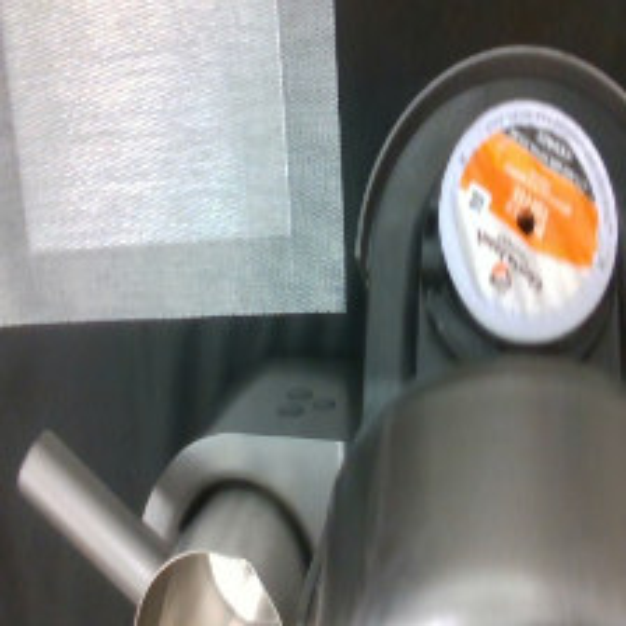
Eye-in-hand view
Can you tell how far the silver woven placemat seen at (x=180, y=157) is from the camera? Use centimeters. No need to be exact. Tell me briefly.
Approximately 53 cm.
